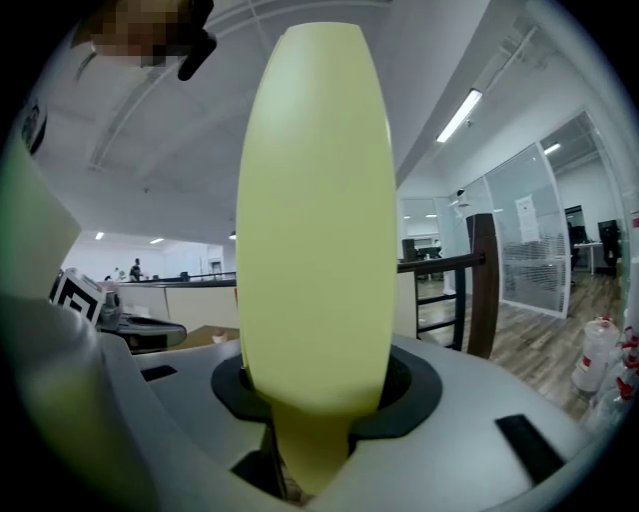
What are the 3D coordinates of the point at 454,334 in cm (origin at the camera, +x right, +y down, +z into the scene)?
(86.1, 53.1, 74.9)

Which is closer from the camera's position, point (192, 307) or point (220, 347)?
point (220, 347)

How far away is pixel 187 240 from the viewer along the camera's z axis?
3805mm

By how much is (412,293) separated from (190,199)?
16.874 ft

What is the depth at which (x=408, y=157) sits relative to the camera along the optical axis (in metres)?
1.476

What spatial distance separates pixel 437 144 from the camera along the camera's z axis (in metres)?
2.186

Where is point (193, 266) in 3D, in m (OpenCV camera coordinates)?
(-4.440, 0.400, 4.124)

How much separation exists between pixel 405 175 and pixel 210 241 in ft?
18.680

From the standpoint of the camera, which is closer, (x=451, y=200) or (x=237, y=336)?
(x=237, y=336)

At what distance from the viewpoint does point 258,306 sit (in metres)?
0.051

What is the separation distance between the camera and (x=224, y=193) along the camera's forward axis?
3.627m

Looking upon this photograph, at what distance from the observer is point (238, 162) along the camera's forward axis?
2765 mm

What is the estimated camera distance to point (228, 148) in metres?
2.318

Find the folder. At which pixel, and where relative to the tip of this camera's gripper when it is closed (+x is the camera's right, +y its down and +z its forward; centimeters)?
[314, 220], offset (0.3, -6.5, -5.6)

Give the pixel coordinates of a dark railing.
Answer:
(484, 280)

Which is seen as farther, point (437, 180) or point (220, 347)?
point (437, 180)

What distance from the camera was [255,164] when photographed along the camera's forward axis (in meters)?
0.048

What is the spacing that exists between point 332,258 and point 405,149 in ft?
6.808

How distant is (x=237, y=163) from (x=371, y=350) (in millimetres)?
3939
